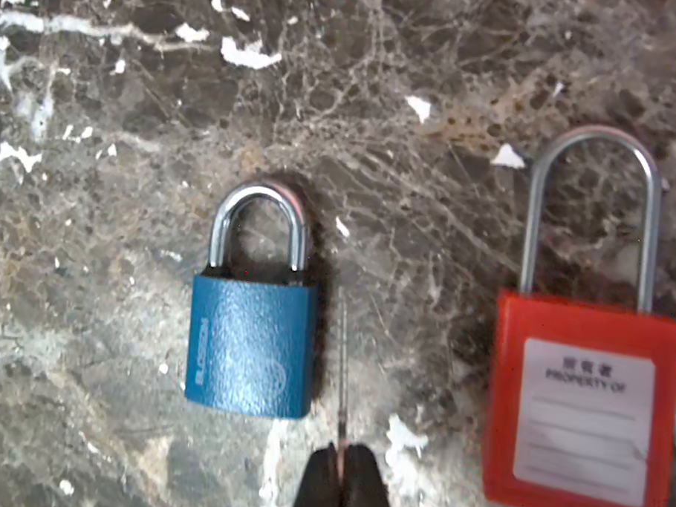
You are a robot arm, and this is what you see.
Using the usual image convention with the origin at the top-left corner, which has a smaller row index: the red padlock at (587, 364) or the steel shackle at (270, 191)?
the steel shackle
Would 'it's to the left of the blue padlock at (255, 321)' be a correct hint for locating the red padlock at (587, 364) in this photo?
no
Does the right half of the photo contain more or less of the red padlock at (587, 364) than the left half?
more
